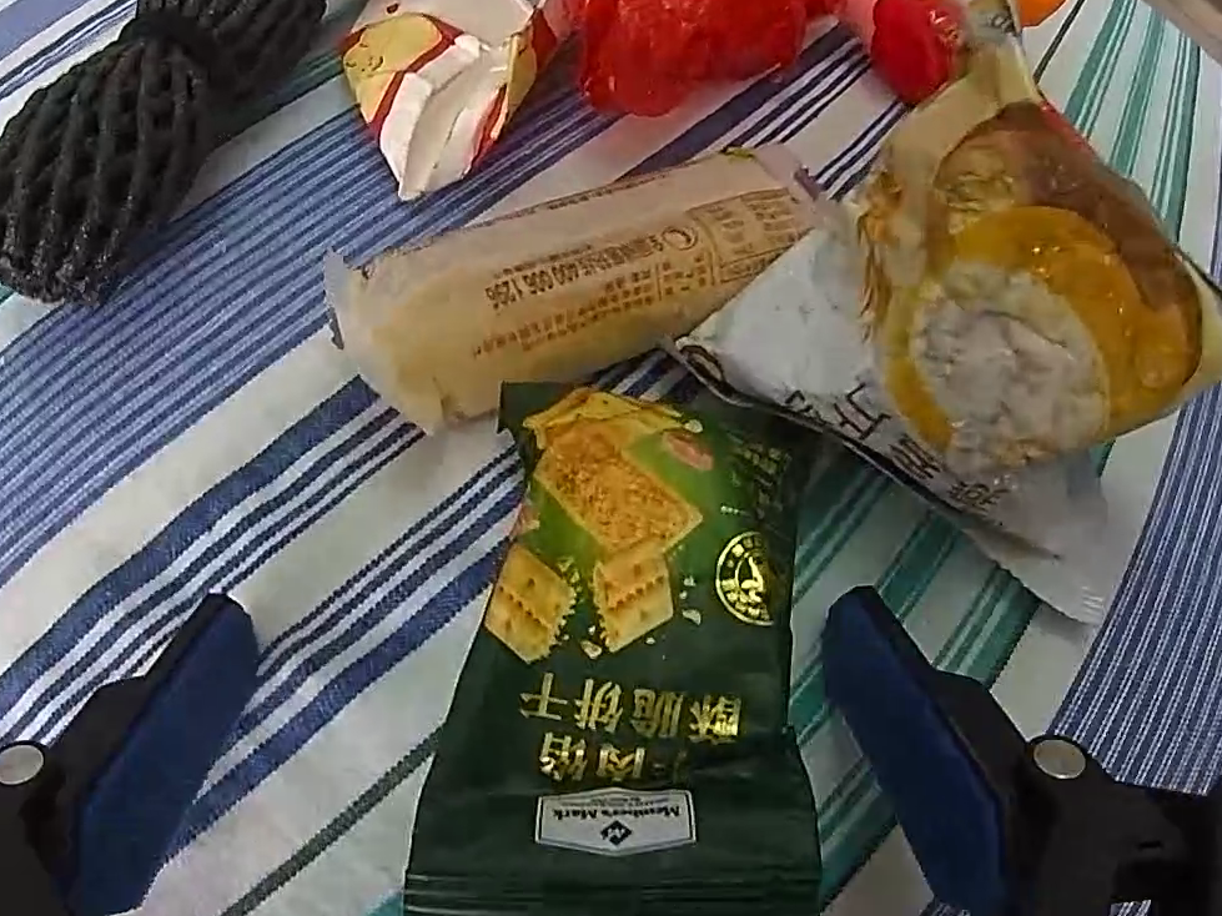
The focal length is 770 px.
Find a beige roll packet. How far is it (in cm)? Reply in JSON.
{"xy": [569, 291], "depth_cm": 12.6}
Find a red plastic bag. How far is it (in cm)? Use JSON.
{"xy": [694, 4], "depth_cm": 14.1}
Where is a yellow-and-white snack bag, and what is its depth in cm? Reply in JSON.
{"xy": [1005, 328], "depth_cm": 8.8}
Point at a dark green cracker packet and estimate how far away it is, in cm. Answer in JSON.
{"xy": [630, 667], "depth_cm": 9.9}
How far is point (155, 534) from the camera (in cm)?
12.3
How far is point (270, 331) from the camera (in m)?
0.145
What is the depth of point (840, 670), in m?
0.106
